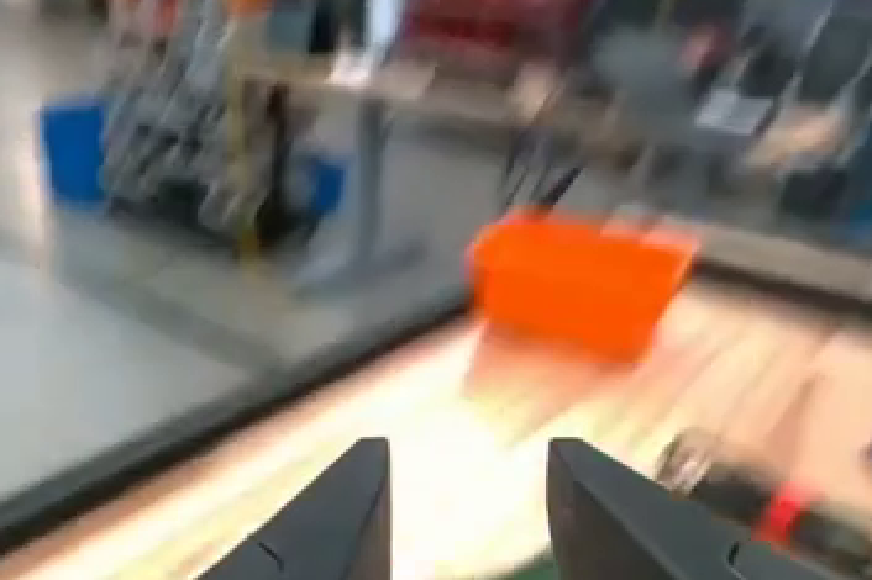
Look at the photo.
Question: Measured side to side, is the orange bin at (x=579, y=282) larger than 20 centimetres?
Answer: nope

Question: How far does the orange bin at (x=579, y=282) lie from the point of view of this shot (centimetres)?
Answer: 58.1

